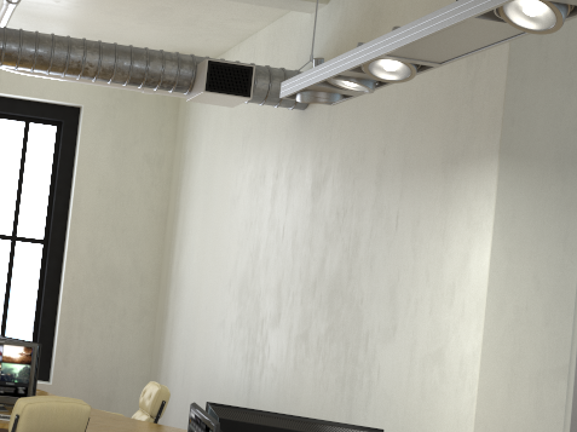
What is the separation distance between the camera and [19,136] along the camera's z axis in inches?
793

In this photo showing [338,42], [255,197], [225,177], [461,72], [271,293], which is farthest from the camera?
[225,177]

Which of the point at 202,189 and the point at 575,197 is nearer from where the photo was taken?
the point at 575,197

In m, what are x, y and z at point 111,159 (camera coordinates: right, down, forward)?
(-2.06, -0.68, 12.65)

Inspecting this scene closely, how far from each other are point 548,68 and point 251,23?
428cm

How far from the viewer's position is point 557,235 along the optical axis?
21.5ft

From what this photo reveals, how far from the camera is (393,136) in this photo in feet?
25.2

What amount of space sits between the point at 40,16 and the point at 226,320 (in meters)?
3.52

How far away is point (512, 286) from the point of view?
644 cm

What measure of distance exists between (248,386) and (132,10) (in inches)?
144

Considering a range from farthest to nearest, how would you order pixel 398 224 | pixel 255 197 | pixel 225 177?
pixel 225 177, pixel 255 197, pixel 398 224

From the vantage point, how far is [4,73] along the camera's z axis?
40.1ft

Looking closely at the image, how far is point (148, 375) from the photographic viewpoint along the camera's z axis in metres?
12.7

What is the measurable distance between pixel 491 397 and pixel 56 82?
7.61 m

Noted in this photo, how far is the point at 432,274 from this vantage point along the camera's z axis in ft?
22.8

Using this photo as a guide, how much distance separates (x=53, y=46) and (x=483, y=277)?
12.6ft

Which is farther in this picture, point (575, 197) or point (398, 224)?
point (398, 224)

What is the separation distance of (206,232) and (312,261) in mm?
2866

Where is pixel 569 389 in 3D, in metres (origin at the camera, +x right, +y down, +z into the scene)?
(1.52, 0.98, 6.55)

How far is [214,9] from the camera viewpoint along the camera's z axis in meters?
9.92

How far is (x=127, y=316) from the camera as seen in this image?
12627mm

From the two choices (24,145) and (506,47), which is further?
(24,145)

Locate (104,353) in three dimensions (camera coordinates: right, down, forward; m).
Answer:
(-2.13, 1.62, 12.50)
